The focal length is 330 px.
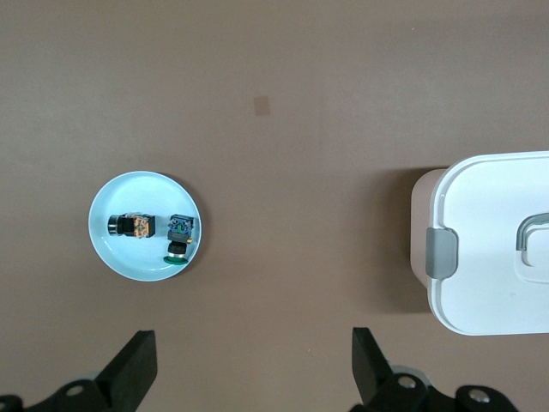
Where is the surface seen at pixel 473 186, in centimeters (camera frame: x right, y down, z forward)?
(24.0, -2.8, 40.2)

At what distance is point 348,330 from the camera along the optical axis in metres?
0.591

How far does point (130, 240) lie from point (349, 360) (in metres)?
0.439

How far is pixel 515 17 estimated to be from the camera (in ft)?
1.693

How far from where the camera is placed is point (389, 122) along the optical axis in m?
0.538

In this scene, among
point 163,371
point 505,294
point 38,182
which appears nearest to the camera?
point 505,294

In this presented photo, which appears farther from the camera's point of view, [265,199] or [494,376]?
[494,376]

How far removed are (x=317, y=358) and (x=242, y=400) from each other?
0.529 ft

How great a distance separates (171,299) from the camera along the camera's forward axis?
579mm

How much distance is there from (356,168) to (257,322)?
0.316m

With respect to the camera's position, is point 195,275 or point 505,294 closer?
point 505,294

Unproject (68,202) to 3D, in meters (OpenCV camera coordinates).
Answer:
(-0.350, -0.013, 0.552)

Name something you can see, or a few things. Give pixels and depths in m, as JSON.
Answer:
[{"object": "blue plate", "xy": [107, 249], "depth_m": 0.556}, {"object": "orange switch", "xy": [131, 225], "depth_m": 0.526}]

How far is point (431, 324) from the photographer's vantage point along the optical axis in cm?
59.1

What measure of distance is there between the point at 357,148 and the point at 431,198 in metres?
0.168

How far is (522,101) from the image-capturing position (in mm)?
535

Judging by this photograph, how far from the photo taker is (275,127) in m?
0.537

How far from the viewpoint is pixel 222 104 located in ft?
1.743
